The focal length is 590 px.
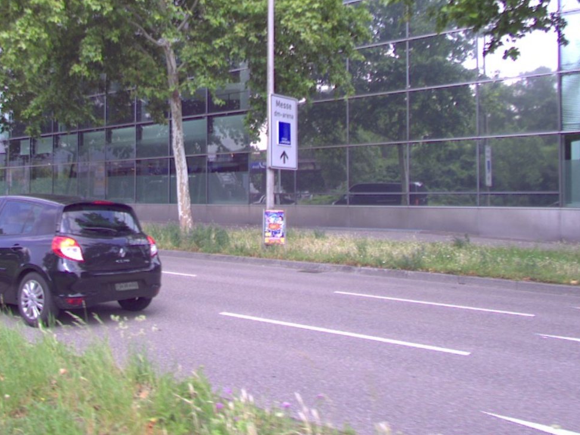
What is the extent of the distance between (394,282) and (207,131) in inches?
963

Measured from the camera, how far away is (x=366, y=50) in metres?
19.1

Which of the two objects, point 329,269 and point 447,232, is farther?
point 447,232

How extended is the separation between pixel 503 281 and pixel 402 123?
23.7m

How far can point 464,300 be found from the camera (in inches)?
406

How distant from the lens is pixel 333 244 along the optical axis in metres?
14.5

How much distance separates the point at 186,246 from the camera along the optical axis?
506cm

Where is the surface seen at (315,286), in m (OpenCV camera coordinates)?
(0.44, 1.26, 11.61)

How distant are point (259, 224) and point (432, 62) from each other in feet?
34.9

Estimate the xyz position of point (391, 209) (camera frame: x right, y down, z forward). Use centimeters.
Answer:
(389, -33, 2453)

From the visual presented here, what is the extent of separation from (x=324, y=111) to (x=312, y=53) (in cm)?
166

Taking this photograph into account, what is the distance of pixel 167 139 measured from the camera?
38.4 m

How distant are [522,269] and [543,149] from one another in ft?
32.7

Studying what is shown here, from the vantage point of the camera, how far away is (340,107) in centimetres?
1471

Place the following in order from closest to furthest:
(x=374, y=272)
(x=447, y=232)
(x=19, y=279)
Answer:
(x=19, y=279)
(x=374, y=272)
(x=447, y=232)

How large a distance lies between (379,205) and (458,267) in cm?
1180

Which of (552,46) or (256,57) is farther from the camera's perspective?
(552,46)

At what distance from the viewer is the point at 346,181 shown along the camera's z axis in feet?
195

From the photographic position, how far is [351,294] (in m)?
10.7

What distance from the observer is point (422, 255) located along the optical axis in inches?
632

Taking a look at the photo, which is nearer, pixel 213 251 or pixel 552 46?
pixel 213 251

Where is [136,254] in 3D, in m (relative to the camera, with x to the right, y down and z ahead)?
(-1.39, 0.33, 5.28)

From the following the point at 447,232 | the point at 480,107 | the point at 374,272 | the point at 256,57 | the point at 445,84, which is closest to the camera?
the point at 374,272
